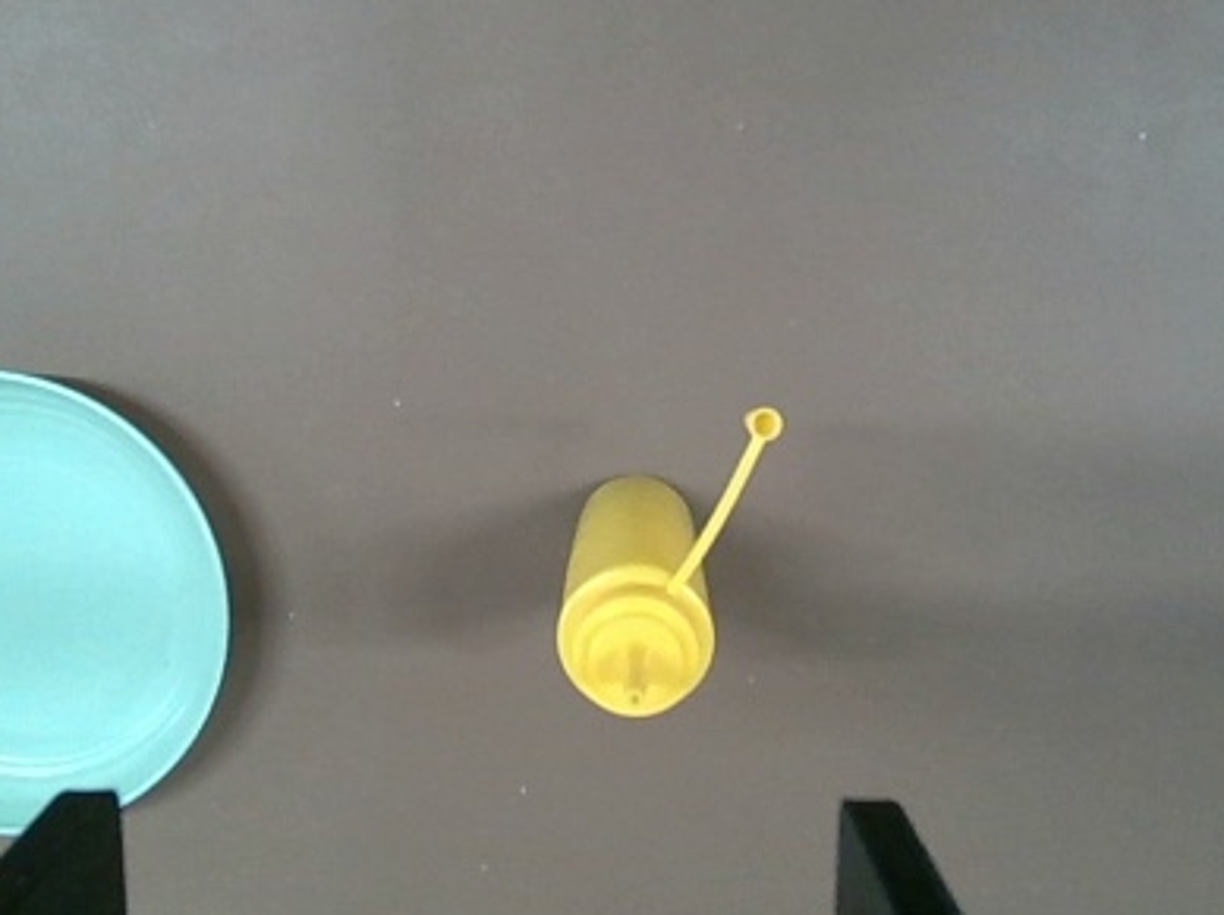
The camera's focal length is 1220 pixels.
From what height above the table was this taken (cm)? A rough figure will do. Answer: 50 centimetres
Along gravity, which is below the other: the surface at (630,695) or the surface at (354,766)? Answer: the surface at (354,766)
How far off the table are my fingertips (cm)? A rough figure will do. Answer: 34 centimetres
